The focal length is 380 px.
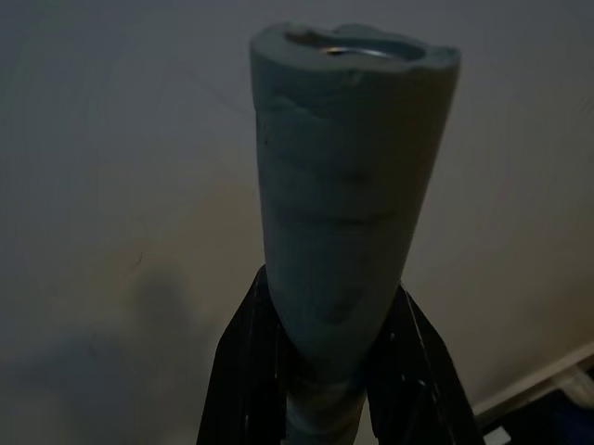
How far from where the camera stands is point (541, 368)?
49.5 cm

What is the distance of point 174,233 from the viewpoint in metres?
0.212

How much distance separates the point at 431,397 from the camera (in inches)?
2.44

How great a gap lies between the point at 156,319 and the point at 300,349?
18.7 centimetres

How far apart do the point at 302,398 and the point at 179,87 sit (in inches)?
6.07

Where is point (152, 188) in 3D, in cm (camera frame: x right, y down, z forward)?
(-7.8, -1.7, 19.9)

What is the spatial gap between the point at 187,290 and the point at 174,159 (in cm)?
8.2

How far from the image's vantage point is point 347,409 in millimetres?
85

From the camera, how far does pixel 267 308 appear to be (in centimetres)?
7.1

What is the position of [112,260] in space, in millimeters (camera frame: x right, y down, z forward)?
(-103, 22, 208)

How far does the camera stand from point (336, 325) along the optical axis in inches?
2.57

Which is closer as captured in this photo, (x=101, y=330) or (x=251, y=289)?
(x=251, y=289)

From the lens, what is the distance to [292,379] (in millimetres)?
76

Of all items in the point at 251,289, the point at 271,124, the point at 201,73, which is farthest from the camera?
the point at 201,73

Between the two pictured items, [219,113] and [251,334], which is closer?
[251,334]

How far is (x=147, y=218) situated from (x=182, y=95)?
68 millimetres

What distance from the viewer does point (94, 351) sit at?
0.741 feet

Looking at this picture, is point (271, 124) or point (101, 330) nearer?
point (271, 124)

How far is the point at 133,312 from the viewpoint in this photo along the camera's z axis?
22.5cm

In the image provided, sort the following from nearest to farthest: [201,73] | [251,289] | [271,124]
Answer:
[271,124] < [251,289] < [201,73]

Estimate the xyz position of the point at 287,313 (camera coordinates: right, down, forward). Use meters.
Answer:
(-0.002, 0.016, 0.067)

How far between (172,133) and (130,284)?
91 millimetres

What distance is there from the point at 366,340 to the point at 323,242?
0.026m
